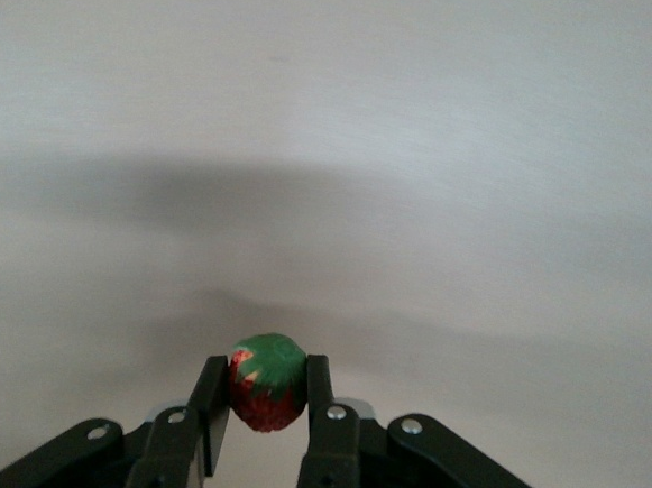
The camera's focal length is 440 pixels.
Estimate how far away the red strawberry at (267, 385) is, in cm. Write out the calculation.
Actual span ≈ 3.1 cm
Edges: (267, 334), (267, 431)
Apparent span = 431 - 334 = 97 px
Depth = focal length * actual span / apparent span = 440 * 3.1 / 97 = 14.1 cm
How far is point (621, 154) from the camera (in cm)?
19.8
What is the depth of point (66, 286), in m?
0.23
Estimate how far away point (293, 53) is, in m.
0.20
